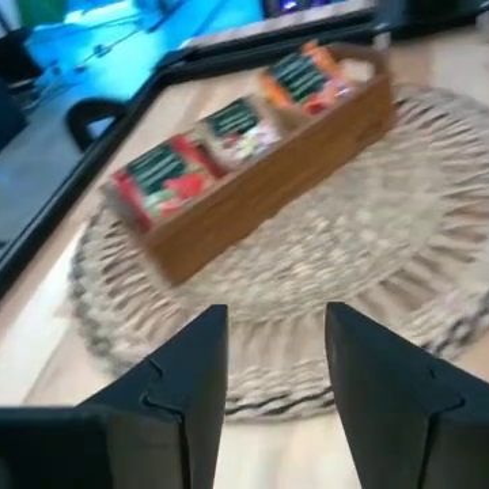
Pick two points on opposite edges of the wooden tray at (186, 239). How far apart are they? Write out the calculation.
Physical span ≈ 24.1 cm
Edges: (159, 268), (385, 64)
Span in pixels = √((385 - 159)² + (268 - 64)²) = 304 px
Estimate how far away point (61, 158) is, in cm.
265.6
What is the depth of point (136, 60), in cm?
356.7
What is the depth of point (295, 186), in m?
0.346
